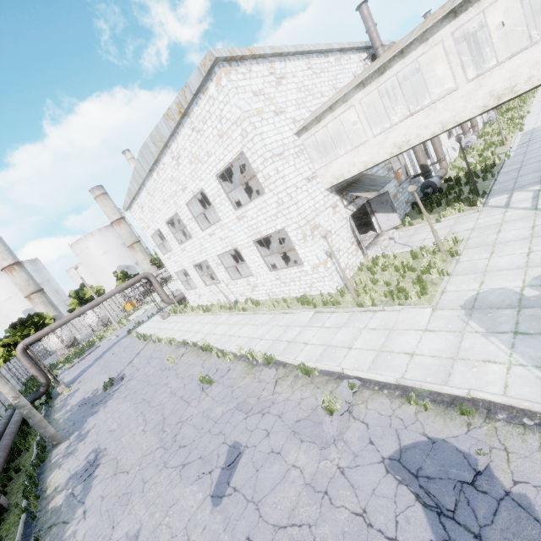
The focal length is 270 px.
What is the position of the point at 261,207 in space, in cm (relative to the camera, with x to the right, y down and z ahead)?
(-44, -313, 1345)

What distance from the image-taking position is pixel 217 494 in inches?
256

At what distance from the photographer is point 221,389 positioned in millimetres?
10641

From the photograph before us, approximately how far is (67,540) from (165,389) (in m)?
5.94

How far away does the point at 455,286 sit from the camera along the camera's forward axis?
8.99 metres

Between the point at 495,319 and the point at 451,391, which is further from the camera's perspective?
the point at 495,319

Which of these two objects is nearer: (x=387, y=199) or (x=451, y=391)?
(x=451, y=391)

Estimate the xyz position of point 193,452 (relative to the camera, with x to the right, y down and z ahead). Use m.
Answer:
(-2.36, 5.55, 8.24)

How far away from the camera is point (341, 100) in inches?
432

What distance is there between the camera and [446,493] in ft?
14.2

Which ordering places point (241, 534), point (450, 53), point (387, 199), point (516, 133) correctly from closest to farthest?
point (241, 534) → point (450, 53) → point (387, 199) → point (516, 133)

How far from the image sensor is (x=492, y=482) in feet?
13.8

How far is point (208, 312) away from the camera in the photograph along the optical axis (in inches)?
872

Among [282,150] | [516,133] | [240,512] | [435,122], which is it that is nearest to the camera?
[240,512]

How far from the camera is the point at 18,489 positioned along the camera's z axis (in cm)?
1181

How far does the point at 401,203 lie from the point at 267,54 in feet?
40.1

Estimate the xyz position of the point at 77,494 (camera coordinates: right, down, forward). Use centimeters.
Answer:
(-660, 767, 924)

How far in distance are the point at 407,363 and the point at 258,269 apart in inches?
419

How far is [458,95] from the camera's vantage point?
342 inches

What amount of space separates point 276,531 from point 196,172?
15339 millimetres

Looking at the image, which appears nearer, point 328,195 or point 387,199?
point 328,195

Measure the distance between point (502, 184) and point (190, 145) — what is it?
55.9ft

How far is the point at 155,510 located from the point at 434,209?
62.8ft
